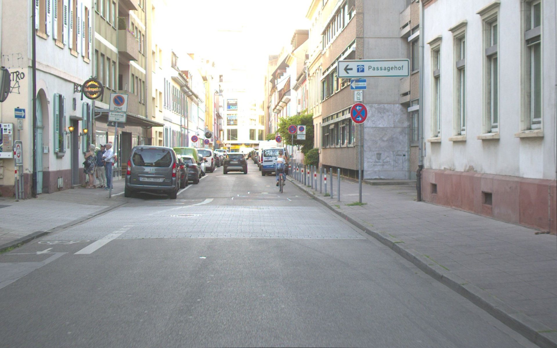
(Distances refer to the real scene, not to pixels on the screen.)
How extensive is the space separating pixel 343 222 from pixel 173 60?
5777 centimetres

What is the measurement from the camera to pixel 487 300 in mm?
10292

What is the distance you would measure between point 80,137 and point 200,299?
2701cm

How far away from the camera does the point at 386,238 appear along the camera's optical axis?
18078 mm

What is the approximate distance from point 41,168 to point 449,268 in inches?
763

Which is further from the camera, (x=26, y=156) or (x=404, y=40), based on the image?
(x=404, y=40)

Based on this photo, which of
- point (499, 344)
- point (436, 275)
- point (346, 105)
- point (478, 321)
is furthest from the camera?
point (346, 105)

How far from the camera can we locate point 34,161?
29.5 meters

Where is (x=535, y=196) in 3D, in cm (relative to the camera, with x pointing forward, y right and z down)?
(1778, 463, 47)

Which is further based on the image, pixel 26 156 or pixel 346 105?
pixel 346 105

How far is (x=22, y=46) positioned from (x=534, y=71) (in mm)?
16681

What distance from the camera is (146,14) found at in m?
58.8

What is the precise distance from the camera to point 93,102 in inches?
1542

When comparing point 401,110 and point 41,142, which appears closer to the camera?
point 41,142

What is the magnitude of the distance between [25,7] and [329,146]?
1656 inches

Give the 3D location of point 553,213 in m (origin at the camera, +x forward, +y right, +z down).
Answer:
(16.63, 4.64, 0.72)

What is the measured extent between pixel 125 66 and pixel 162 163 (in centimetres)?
1664

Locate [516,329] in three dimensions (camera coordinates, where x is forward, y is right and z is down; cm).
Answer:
(899, 217, 143)

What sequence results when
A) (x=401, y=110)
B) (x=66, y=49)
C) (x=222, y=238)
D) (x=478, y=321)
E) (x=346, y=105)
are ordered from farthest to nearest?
(x=346, y=105) → (x=401, y=110) → (x=66, y=49) → (x=222, y=238) → (x=478, y=321)

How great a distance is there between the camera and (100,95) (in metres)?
37.1

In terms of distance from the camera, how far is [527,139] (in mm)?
18563

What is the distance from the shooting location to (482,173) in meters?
22.0

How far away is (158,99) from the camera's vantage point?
6364 cm
